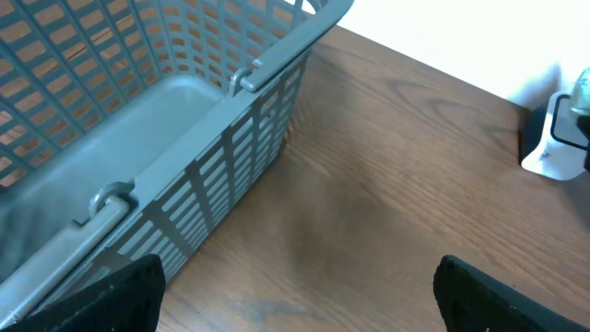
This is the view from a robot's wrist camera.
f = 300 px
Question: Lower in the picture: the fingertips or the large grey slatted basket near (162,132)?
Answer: The fingertips.

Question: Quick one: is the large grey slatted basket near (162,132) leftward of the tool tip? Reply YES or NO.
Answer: YES.

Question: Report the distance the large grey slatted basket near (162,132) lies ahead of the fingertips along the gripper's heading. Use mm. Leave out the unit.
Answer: 360

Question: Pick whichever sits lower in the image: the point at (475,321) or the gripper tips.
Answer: The point at (475,321).

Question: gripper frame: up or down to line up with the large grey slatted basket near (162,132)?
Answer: down

